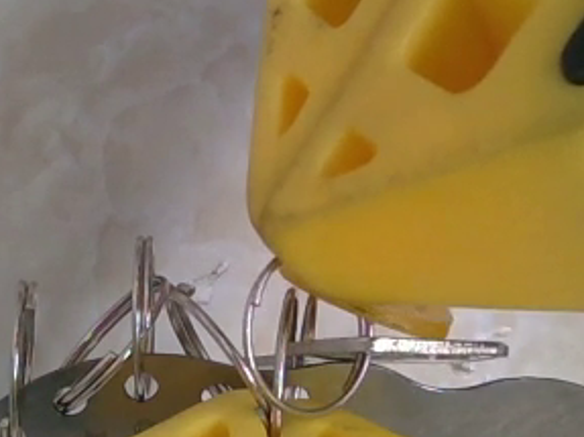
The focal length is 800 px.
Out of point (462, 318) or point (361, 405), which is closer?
point (361, 405)

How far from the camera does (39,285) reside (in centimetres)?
19.9

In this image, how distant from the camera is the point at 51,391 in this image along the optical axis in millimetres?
109

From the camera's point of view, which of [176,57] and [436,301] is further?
[176,57]

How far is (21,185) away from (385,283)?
150 millimetres

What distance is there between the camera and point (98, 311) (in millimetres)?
200

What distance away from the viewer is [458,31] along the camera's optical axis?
0.072 m

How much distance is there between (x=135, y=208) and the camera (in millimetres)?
213

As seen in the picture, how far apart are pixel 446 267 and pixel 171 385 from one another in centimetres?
4.8

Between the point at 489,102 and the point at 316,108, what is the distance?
2.0 centimetres

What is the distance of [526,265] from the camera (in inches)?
2.90

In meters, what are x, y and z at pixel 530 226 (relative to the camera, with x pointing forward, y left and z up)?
(0.069, -0.020, -0.001)

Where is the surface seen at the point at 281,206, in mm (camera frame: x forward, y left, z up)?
(79, 1, 1)

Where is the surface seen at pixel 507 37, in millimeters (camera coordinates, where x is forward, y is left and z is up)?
(69, -19, 16)

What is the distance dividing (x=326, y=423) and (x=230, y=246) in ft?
0.429

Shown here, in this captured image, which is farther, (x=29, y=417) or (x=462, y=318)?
(x=462, y=318)

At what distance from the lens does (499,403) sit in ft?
0.363

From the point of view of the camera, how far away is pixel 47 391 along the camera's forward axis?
109 mm

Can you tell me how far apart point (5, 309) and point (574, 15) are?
0.547ft

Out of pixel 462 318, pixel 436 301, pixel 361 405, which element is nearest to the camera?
pixel 436 301

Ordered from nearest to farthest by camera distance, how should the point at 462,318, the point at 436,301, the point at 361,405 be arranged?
the point at 436,301 < the point at 361,405 < the point at 462,318

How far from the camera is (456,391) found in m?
0.110

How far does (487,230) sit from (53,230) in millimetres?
156
